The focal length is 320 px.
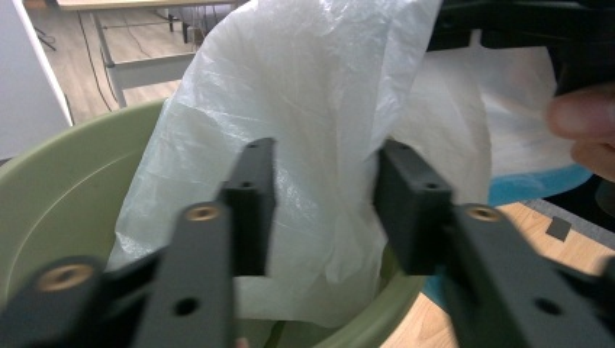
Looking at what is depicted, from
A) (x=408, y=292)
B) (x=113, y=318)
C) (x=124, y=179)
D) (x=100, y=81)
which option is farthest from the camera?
(x=100, y=81)

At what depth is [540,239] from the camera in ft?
1.301

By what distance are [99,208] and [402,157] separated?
0.648ft

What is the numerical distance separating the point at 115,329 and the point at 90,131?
0.588 ft

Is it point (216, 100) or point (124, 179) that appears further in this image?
point (124, 179)

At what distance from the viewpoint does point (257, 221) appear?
8.1 centimetres

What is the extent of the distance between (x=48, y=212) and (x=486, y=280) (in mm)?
211

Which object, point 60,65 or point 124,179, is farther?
point 60,65

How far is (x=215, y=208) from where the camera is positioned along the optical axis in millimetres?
74

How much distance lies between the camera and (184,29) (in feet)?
11.623

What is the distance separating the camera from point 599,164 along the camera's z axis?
12.7cm

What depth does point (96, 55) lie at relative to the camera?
293.6 cm

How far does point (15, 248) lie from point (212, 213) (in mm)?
141

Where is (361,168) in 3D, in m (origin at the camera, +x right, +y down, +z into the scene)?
(0.019, -0.002, 0.107)

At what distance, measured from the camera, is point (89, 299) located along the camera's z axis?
55 mm

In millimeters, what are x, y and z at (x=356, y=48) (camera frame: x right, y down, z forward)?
(18, -47, 117)

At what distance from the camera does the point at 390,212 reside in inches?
3.71

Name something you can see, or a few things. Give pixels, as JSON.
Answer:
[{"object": "bag", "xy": [319, 109]}]
